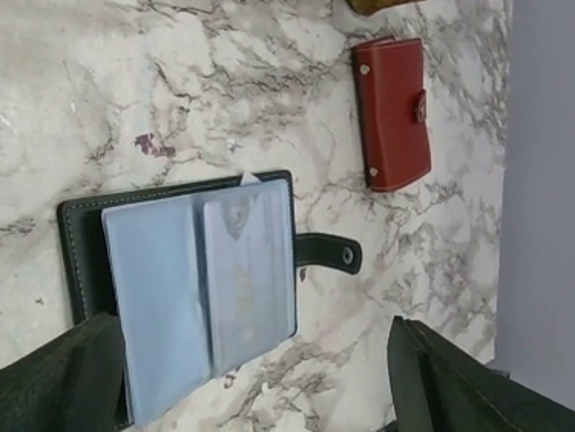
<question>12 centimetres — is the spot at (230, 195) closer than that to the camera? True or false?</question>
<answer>False</answer>
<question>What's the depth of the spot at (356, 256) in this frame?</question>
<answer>35.9 centimetres</answer>
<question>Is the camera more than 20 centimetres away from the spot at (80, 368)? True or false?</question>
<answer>False</answer>
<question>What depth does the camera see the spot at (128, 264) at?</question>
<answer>25.4 centimetres</answer>
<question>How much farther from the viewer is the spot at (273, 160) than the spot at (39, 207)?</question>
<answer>12.5 centimetres</answer>
